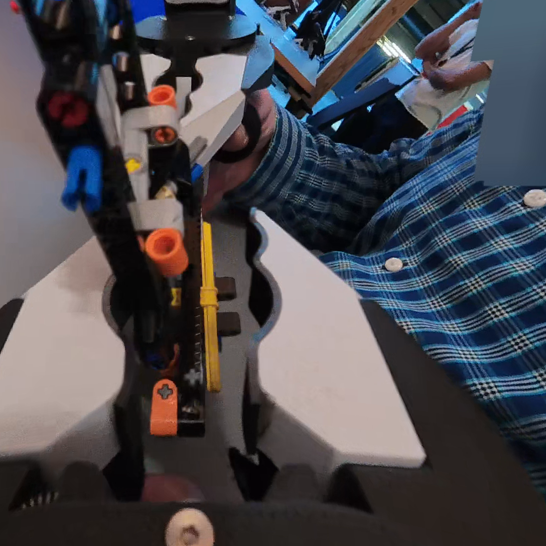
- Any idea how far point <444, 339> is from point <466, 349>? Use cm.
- 1.1 cm
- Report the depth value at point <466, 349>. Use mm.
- 243 mm
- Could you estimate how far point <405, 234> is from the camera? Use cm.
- 32.1 cm
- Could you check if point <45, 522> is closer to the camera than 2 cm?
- no
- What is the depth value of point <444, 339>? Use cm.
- 24.4 cm
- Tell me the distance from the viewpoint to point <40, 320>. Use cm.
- 7.8 cm
